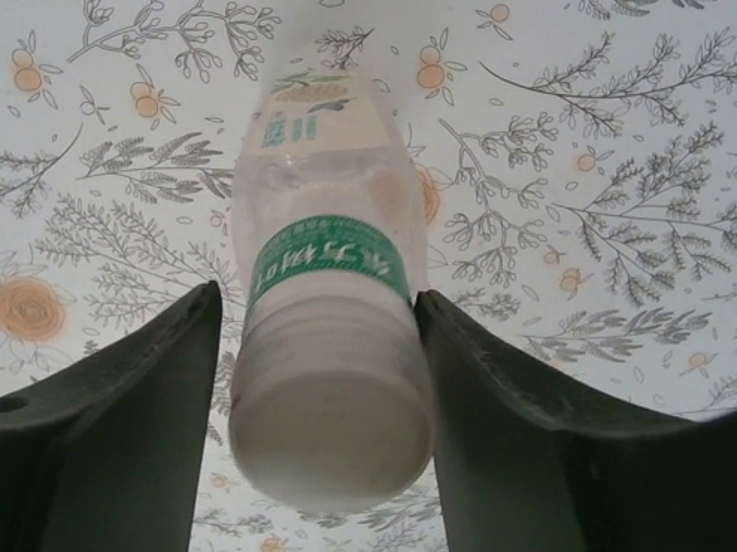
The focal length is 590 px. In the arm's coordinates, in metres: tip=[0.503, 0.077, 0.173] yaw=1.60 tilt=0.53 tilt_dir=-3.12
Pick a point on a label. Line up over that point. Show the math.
Label: pixel (315, 243)
Where the gripper would land: (316, 298)
Error right in the image ~ 0.000 m
Error up in the image ~ 0.016 m
Image right, in the arm's axes = (cos(yaw), sin(yaw)) = (cos(1.60), sin(1.60)) = (-0.029, 1.000)
Image up, in the arm's axes = (-sin(yaw), cos(yaw)) = (-1.000, -0.029)
Move = error right * image right + error up * image up = 0.000 * (-0.029, 1.000) + 0.016 * (-1.000, -0.029) = (-0.016, 0.000) m
Goal = tip + move = (0.503, 0.077) + (-0.016, 0.000) = (0.487, 0.077) m
Distance to move = sqrt((-0.016)**2 + 0.000**2) = 0.016 m
Lined up already (within 0.02 m)? 0.016 < 0.02, so yes
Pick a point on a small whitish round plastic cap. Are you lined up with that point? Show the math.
Small whitish round plastic cap: pixel (331, 434)
Where the gripper would land: (316, 298)
Error right in the image ~ 0.004 m
Error up in the image ~ -0.007 m
Image right, in the arm's axes = (cos(yaw), sin(yaw)) = (cos(1.60), sin(1.60)) = (-0.029, 1.000)
Image up, in the arm's axes = (-sin(yaw), cos(yaw)) = (-1.000, -0.029)
Move = error right * image right + error up * image up = 0.004 * (-0.029, 1.000) + (-0.007) * (-1.000, -0.029) = (0.007, 0.004) m
Goal = tip + move = (0.503, 0.077) + (0.007, 0.004) = (0.510, 0.081) m
Distance to move = sqrt(0.007**2 + 0.004**2) = 0.008 m
Lined up (within 0.02 m)? 0.008 < 0.02, so yes
